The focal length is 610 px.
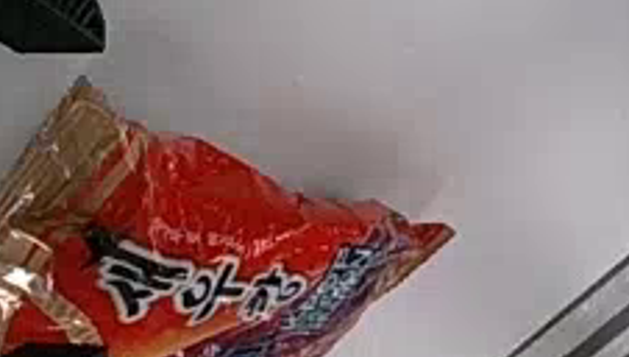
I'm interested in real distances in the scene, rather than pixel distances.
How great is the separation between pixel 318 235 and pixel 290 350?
0.250 ft

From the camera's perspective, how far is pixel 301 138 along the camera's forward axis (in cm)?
27.8

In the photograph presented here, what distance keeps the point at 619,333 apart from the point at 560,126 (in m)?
3.753

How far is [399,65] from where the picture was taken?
0.277 metres

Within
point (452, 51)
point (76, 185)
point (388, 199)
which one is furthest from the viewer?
point (388, 199)

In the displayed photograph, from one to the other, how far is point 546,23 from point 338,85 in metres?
0.120

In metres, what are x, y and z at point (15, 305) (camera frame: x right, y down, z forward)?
(-0.092, 0.039, 0.186)

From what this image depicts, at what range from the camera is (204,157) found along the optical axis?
20.7 centimetres

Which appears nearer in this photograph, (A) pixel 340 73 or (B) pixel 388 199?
(A) pixel 340 73

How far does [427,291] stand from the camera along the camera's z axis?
0.429 metres

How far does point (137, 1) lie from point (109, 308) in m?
0.100

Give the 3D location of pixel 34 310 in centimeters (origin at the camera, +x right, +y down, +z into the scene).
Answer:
(-8.7, 4.1, 18.7)

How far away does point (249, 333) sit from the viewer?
0.245 metres

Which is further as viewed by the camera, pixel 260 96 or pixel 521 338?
pixel 521 338

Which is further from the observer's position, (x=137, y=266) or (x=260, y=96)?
(x=260, y=96)

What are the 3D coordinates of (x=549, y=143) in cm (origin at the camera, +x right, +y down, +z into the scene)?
(14.8, -2.2, 37.9)

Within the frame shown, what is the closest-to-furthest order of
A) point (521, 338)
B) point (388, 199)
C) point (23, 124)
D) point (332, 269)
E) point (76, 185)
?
point (76, 185)
point (23, 124)
point (332, 269)
point (388, 199)
point (521, 338)

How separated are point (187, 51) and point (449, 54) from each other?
129 mm

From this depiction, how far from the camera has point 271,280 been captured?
224mm

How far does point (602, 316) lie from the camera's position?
3208 millimetres

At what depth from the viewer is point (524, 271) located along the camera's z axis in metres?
0.483

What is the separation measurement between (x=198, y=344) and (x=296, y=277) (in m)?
0.045

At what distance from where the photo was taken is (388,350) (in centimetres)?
45.8
